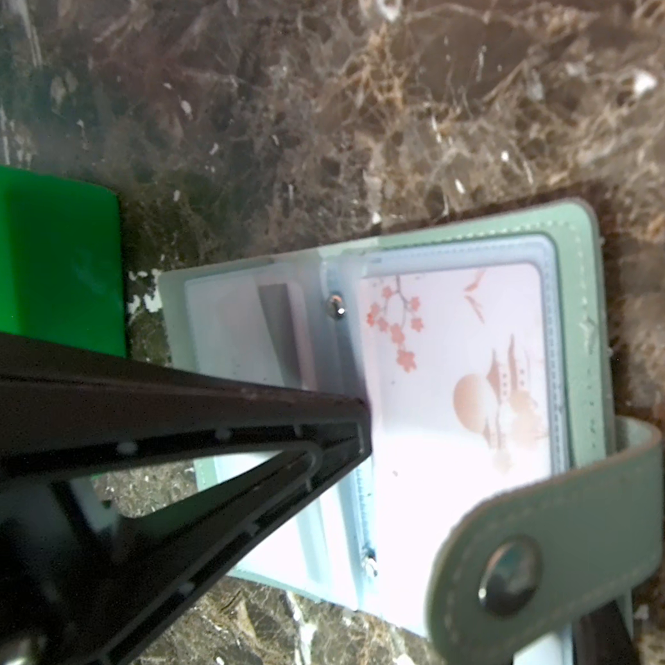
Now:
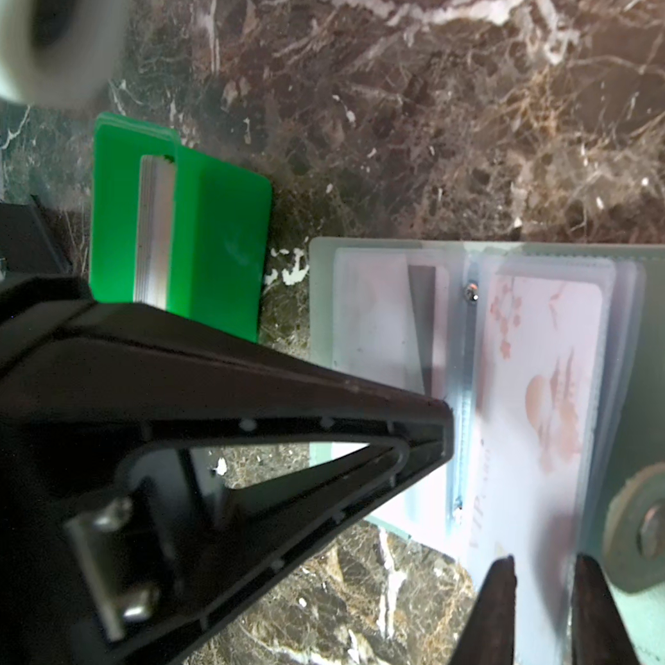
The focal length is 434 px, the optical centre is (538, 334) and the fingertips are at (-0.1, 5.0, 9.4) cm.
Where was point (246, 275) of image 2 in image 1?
[105, 304]
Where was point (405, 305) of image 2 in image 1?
[262, 331]
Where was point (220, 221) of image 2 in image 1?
[60, 245]
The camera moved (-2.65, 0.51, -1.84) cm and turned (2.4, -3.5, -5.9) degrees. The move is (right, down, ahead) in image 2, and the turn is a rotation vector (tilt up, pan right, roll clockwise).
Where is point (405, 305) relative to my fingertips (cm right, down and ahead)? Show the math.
Match in image 1: (262, 331)
Lens distortion: small
Without the rotation = (262, 331) rotated by (-2.4, 3.5, 5.9) degrees = (299, 323)
Disparity in x = 299 − 405 = -106 px
Pixels from centre = 299 − 538 = -239 px
Depth = (focal length × move right − pixels from centre × move ahead) / disparity = (434 × (-2.65) − (-239) × (-1.84)) / (-106) = (-1150.1 − 439.76) / (-106) = -1589.86 / (-106) = 15.0 cm
Right of the camera = (x − centre x) × depth / focal length = (405 − 538) × 15.0 / 434 = -4.6 cm
Down from the camera = (y − centre y) × depth / focal length = (305 − 334) × 15.0 / 434 = -1.0 cm
From the fingertips = (right, down, depth) − fingertips = (-4.6, -1.0, 15.0) − (-0.1, 5.0, 9.4) = (-4.5, -6.0, 5.6) cm
Between the fingers? no
